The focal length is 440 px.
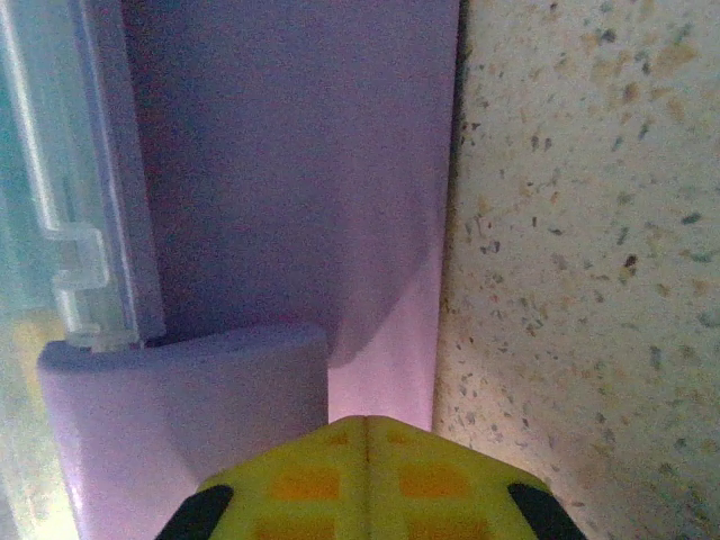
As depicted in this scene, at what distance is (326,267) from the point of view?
9.7 centimetres

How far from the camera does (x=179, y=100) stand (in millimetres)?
78

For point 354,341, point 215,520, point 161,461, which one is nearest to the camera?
point 215,520

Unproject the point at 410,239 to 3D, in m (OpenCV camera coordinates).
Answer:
(0.011, -0.008, 0.104)

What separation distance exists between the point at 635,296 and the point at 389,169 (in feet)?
0.177

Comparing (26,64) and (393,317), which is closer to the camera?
(26,64)

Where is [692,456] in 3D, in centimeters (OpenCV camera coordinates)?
(4.6, 2.5, 6.0)

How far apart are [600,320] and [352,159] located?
0.056 metres

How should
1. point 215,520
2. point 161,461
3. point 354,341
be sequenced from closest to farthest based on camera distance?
1. point 215,520
2. point 161,461
3. point 354,341

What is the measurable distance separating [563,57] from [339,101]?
0.041 meters

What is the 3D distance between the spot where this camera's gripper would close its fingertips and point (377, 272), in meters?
0.037

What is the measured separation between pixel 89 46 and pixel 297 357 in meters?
0.060

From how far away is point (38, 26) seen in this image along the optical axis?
0.061m

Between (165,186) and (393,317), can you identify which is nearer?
(165,186)

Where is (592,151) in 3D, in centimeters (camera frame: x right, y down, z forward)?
(3.7, -2.0, 6.9)

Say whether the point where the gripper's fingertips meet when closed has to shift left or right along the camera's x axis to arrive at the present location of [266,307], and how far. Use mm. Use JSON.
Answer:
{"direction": "left", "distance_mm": 22}

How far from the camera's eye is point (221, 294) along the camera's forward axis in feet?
0.293

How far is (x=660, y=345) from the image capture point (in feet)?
0.206

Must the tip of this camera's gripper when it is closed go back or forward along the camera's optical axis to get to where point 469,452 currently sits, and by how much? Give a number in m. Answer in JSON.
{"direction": "back", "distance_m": 0.021}

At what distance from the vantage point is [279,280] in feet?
0.307

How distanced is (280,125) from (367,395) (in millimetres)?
67

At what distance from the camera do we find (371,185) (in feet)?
0.316

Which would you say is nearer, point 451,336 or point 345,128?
point 345,128

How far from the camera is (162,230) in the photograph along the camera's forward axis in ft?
0.268

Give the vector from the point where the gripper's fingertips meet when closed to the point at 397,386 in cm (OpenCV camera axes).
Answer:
(0.8, -0.5, 2.2)

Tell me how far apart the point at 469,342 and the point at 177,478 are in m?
0.069

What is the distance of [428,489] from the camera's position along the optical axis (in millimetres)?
62
